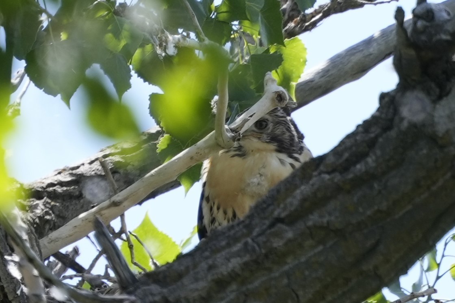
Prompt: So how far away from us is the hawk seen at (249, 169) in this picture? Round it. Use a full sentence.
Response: The hawk seen at (249, 169) is at a depth of 150 centimetres.

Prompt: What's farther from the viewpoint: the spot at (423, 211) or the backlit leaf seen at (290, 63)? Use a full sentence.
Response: Of the spot at (423, 211) and the backlit leaf seen at (290, 63), the one with the larger depth is the backlit leaf seen at (290, 63).

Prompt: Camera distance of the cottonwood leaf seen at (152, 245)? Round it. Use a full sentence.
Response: From where the picture was taken, the cottonwood leaf seen at (152, 245) is about 147 centimetres away.

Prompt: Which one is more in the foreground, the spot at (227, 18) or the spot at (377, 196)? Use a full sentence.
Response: When the spot at (227, 18) and the spot at (377, 196) are compared by distance to the camera, the closer is the spot at (377, 196).

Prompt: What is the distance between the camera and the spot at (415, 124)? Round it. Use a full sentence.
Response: Measured from the camera, the spot at (415, 124) is 89 centimetres away.

